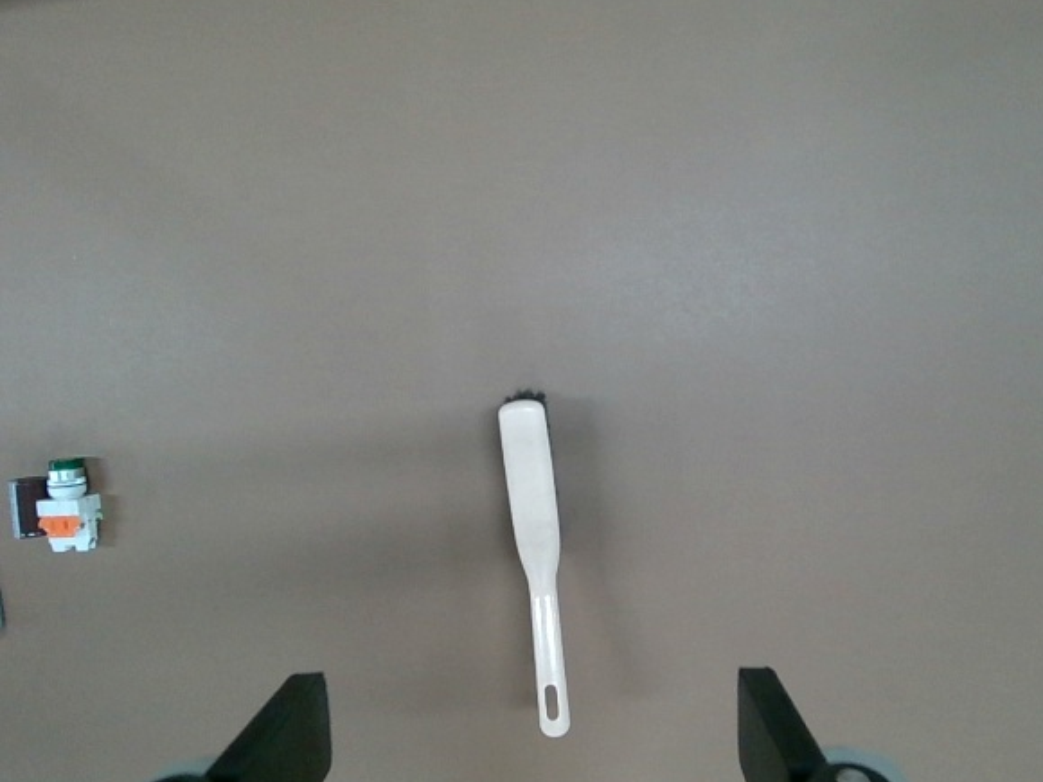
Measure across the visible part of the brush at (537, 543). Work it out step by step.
Physical size ≈ 29.6 cm
Edge pixels: (520, 397), (560, 736)
Size in the image = sqrt((560 - 520)^2 + (736 - 397)^2) = 341 px
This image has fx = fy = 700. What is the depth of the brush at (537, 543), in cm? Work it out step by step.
Distance from the camera = focal length * physical size / size in the image = 700 * 29.6 / 341 = 60.8 cm
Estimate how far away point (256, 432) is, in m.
0.634
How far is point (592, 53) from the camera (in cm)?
58.3
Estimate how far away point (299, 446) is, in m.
0.635
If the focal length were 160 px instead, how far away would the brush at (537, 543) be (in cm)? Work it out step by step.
Distance from the camera = focal length * physical size / size in the image = 160 * 29.6 / 341 = 13.9 cm
